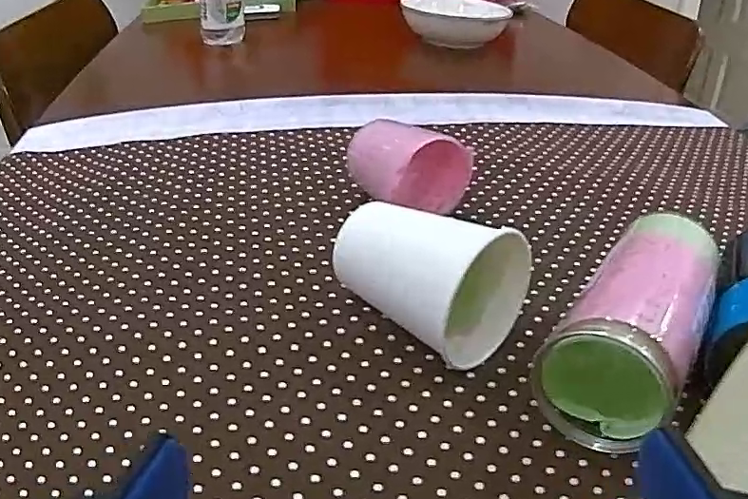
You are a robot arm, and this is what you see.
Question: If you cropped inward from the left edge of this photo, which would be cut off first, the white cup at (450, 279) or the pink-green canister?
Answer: the white cup

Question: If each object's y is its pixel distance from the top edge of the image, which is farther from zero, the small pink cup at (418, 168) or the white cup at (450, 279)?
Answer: the white cup

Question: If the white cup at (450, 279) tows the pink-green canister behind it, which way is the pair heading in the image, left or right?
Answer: left

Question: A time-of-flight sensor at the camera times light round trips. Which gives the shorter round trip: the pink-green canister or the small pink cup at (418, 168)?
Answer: the pink-green canister

